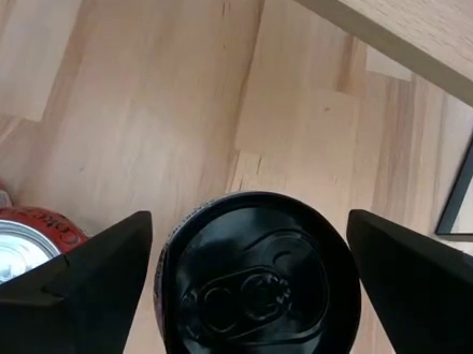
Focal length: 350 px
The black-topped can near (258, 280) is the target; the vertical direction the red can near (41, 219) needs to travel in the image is down.
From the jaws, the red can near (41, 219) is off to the left as seen in the photo.
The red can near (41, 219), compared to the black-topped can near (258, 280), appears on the left side in the image.
